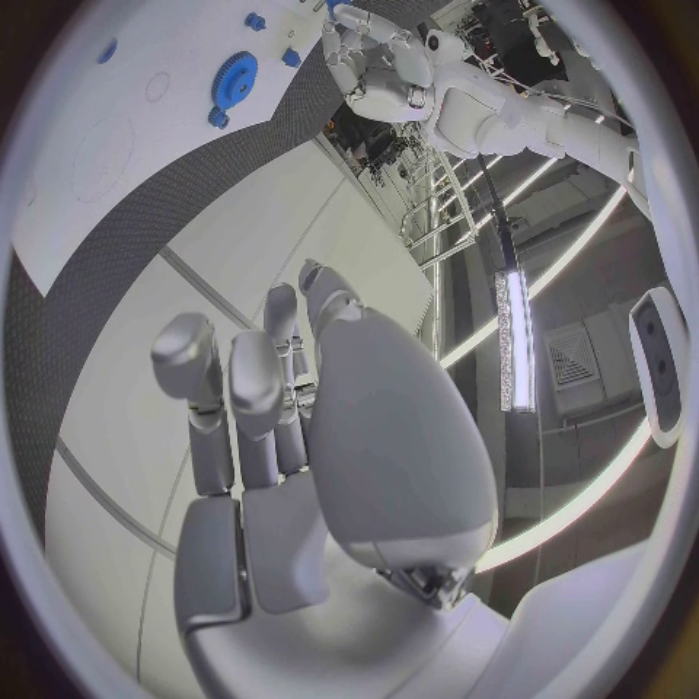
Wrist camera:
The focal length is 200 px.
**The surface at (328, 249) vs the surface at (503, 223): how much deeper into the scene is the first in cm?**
about 62.9 cm

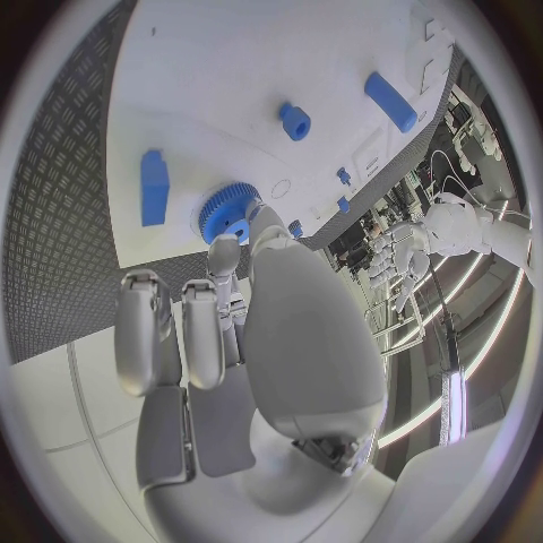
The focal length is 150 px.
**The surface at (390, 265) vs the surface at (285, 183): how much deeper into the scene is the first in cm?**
about 12.6 cm

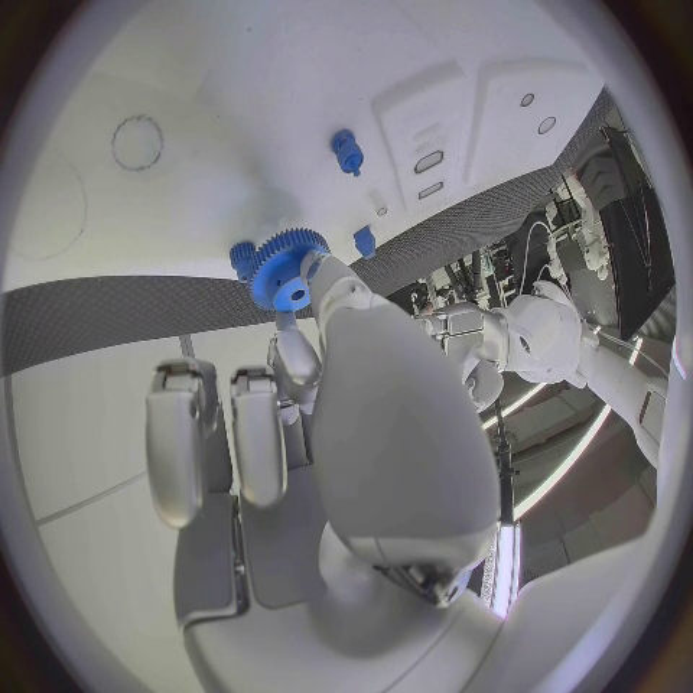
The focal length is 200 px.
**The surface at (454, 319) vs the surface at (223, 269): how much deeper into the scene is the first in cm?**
about 4.9 cm

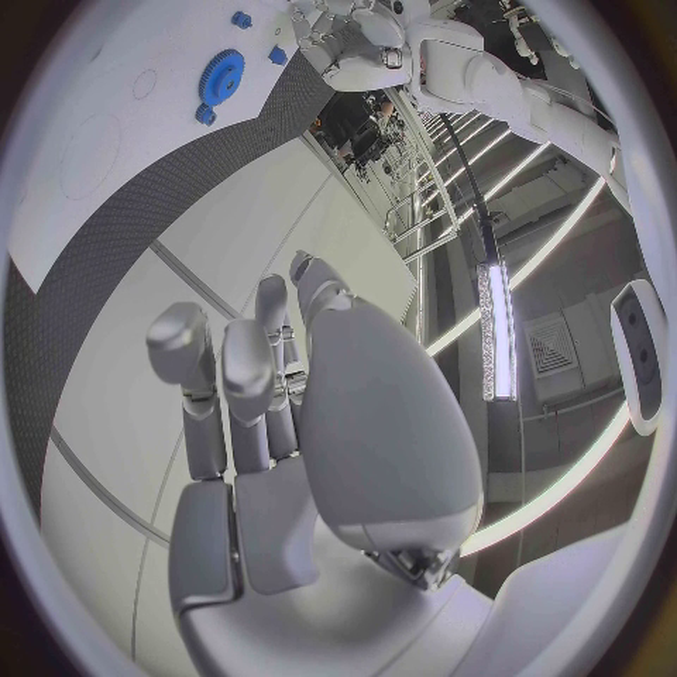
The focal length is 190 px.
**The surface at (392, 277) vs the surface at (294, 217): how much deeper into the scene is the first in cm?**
about 43.1 cm

